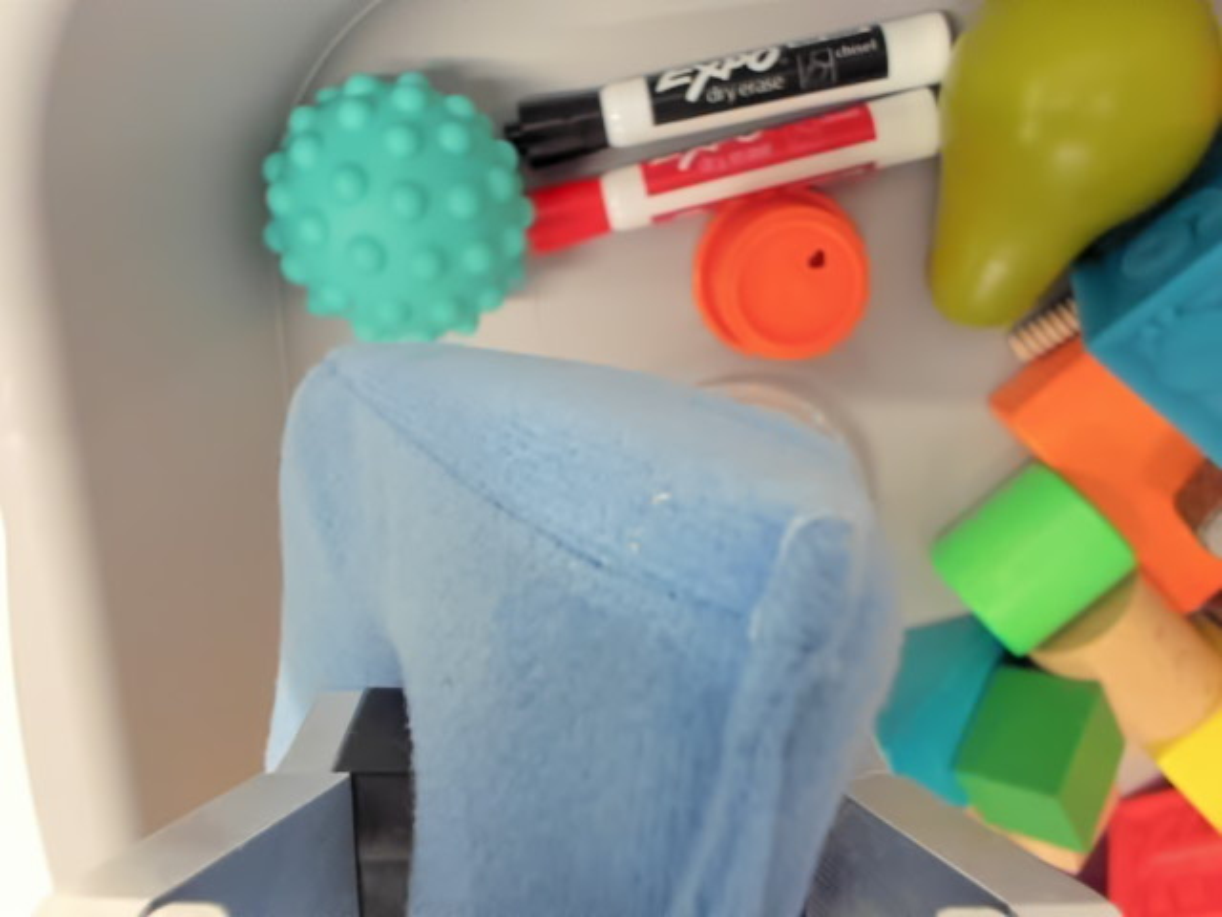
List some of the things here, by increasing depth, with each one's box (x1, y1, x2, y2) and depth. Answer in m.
green toy pear: [930, 0, 1222, 327]; 0.226 m
teal spiky ball: [263, 73, 533, 342]; 0.228 m
blue toy block: [1073, 141, 1222, 464]; 0.228 m
orange plastic cap: [693, 191, 869, 359]; 0.262 m
red dry erase marker: [529, 90, 939, 254]; 0.265 m
orange arch block: [991, 340, 1222, 613]; 0.286 m
green cube block: [932, 464, 1136, 655]; 0.288 m
green cube block: [955, 667, 1125, 852]; 0.289 m
blue toy block: [876, 615, 1004, 806]; 0.305 m
red toy block: [1107, 789, 1222, 917]; 0.324 m

